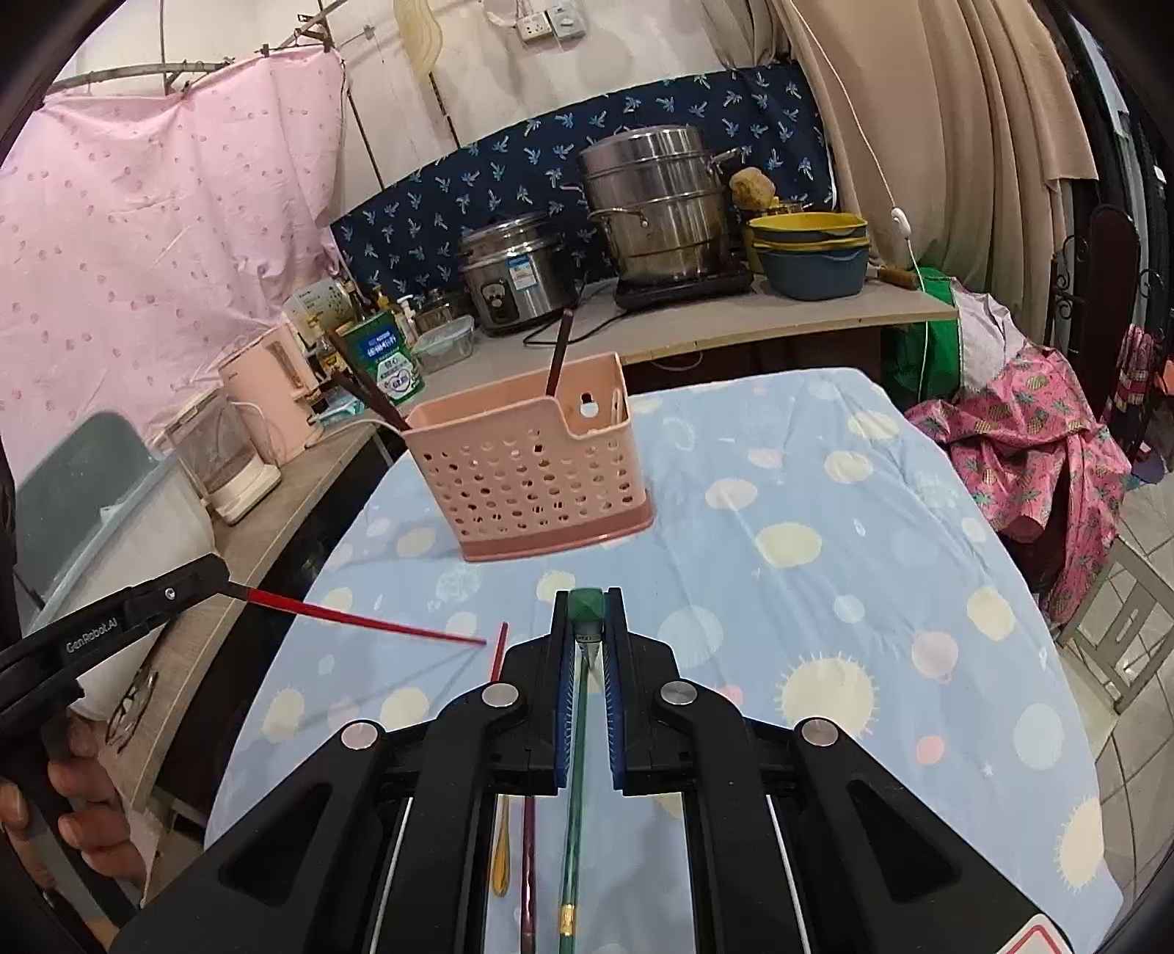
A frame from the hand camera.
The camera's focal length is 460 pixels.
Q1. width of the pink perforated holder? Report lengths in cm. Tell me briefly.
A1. I'd put it at 17.7 cm.

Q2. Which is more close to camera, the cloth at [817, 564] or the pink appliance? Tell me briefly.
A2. The closer one is the cloth.

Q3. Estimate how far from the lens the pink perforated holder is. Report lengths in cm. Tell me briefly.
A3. Somewhere near 36.1 cm.

